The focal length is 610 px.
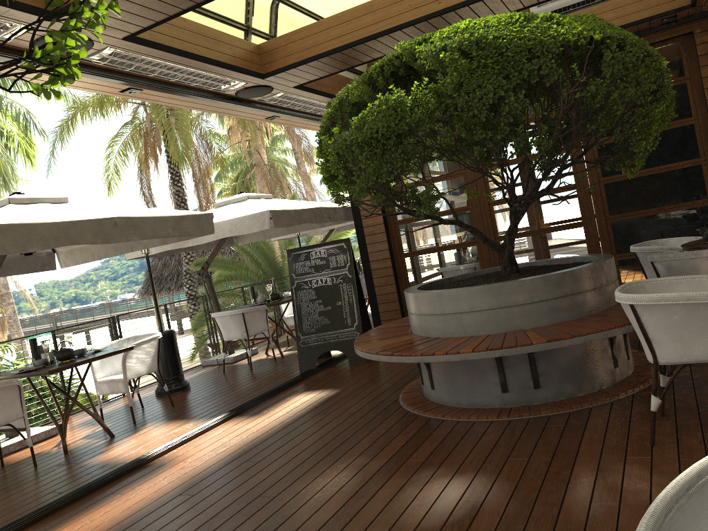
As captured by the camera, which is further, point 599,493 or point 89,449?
point 89,449

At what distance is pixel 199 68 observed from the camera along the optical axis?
5.11m

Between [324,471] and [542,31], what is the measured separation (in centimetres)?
288

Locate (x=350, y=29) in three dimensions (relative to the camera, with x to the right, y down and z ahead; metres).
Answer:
(-0.03, -1.93, 5.26)

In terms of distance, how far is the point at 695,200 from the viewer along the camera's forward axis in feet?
22.0

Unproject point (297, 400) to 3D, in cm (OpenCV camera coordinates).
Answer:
(-51, 133, 556)

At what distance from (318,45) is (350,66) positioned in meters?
0.54

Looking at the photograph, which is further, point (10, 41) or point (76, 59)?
point (10, 41)

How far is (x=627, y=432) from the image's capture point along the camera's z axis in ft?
10.9

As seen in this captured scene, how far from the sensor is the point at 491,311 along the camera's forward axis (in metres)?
4.11

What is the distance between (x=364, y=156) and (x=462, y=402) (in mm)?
1864

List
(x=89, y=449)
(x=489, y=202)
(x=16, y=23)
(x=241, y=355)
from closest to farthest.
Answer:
1. (x=16, y=23)
2. (x=89, y=449)
3. (x=489, y=202)
4. (x=241, y=355)

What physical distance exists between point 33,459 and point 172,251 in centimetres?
426

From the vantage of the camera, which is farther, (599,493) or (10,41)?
(10,41)

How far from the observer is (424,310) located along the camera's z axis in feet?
14.7

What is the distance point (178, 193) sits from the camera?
602 inches

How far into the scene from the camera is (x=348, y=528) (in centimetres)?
282

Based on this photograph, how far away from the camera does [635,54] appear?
3.64 metres

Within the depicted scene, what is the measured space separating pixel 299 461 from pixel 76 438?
292cm

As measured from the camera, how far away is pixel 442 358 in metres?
3.80

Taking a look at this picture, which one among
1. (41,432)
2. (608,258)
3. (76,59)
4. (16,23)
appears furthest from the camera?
(41,432)

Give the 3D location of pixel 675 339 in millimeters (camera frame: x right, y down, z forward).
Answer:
(1558, 414, 2974)

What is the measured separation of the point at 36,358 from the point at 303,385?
2.48 meters
